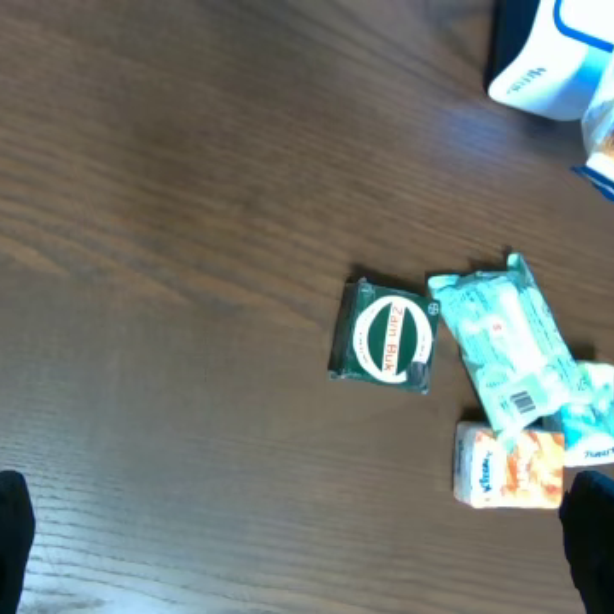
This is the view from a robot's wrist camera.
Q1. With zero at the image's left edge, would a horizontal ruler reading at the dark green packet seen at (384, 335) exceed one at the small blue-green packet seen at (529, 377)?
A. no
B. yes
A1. A. no

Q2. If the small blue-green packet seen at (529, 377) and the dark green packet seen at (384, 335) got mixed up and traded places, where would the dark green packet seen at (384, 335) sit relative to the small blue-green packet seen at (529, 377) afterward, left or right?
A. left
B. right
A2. B. right

